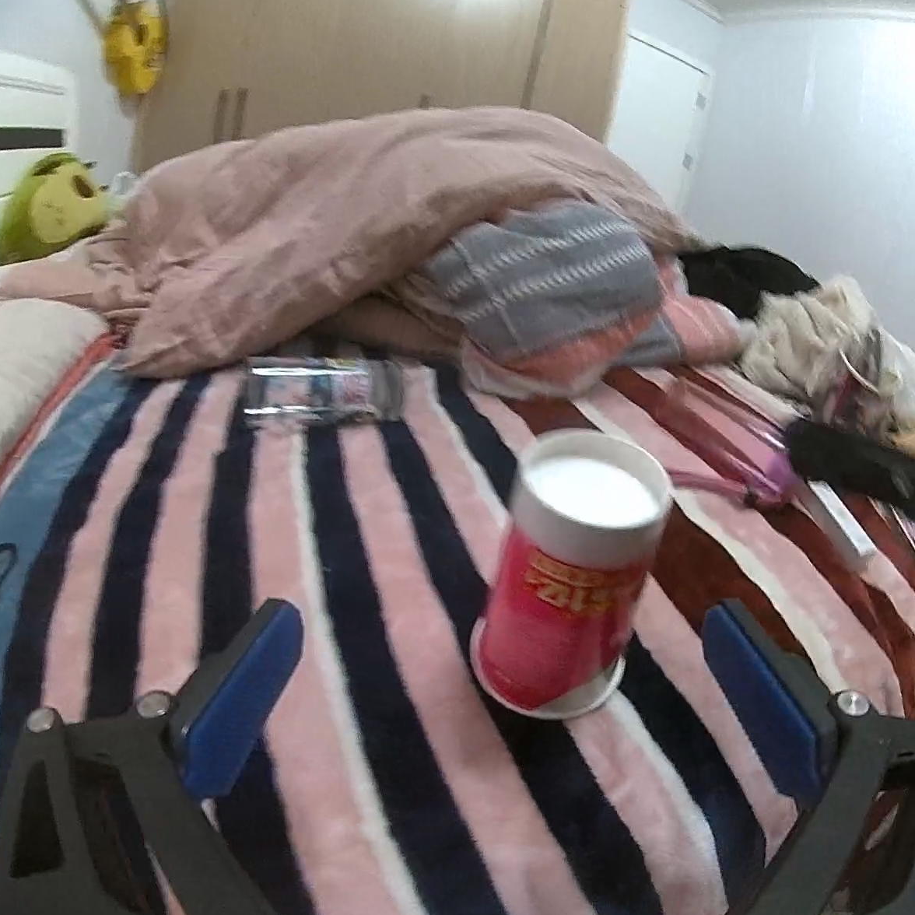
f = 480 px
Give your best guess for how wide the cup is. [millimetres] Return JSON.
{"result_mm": 57}
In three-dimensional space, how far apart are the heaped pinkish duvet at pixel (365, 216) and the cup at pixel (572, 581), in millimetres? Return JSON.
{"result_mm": 485}
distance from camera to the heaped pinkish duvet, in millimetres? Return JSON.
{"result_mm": 477}
